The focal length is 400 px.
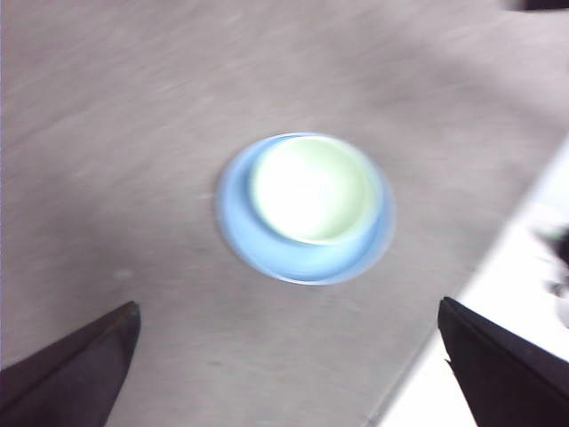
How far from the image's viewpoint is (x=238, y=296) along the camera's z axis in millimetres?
437

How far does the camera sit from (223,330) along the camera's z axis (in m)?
0.42

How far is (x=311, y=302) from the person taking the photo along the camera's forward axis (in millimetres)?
446

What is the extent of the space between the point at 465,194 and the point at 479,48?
31.3 centimetres

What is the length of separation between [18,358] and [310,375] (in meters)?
0.28

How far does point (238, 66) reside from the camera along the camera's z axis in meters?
0.60

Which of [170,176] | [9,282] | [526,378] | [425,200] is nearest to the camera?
[526,378]

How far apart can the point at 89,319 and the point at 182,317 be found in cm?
9.0

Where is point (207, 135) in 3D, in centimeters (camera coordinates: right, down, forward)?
(-11.0, -10.3, 53.0)

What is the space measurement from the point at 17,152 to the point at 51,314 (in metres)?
0.21

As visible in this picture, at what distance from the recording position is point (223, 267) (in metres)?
0.45

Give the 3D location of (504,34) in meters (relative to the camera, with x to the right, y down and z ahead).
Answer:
(0.384, -0.324, 0.729)

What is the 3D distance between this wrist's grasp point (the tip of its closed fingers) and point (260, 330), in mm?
316

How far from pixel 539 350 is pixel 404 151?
50.6 cm

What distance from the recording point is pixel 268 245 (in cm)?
46.3

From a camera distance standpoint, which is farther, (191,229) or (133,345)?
(191,229)

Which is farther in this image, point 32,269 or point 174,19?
point 174,19

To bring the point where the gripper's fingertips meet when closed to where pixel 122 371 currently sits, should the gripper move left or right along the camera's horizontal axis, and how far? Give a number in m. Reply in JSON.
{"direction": "left", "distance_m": 0.047}

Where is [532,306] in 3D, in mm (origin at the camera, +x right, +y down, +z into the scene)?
(289, 111, 486)

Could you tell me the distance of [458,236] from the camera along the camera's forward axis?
0.52 metres

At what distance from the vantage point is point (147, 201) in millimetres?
474

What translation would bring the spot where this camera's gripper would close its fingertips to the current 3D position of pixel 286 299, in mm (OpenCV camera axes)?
(-6, 64, 320)

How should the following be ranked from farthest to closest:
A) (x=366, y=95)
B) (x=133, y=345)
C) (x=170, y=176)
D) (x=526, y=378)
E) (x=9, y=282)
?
(x=366, y=95), (x=170, y=176), (x=9, y=282), (x=133, y=345), (x=526, y=378)

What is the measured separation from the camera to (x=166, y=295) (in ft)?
1.40

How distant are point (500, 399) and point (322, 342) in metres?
0.35

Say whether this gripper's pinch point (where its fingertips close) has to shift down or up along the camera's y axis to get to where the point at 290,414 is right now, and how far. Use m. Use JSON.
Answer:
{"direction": "down", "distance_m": 0.164}

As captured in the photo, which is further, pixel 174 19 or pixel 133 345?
pixel 174 19
